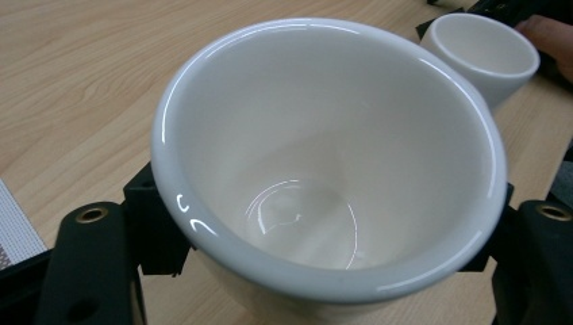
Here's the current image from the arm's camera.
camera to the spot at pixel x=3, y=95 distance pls about 20.2cm
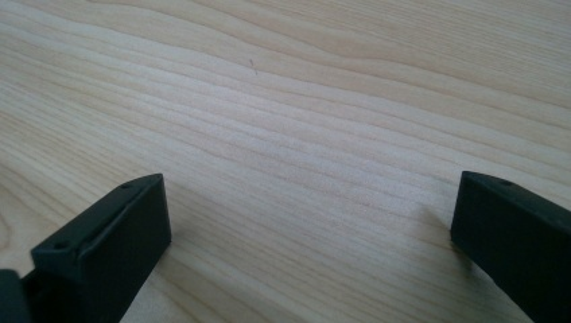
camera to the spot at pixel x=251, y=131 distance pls about 13.4cm
